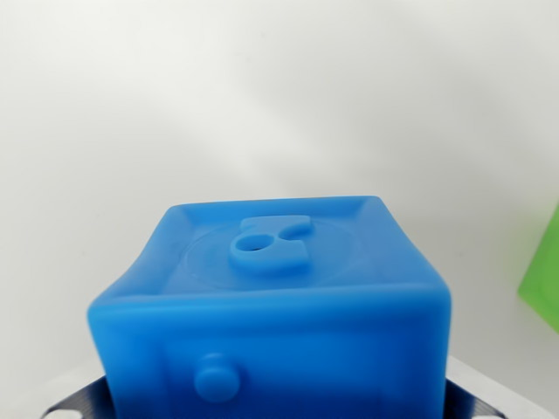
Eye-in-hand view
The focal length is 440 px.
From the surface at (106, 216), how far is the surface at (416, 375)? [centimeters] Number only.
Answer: 16.3
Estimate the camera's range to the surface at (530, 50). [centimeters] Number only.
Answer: 18.1
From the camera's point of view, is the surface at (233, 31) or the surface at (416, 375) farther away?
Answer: surface at (233, 31)
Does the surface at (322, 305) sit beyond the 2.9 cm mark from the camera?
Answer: yes
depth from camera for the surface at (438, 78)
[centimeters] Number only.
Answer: 18.3
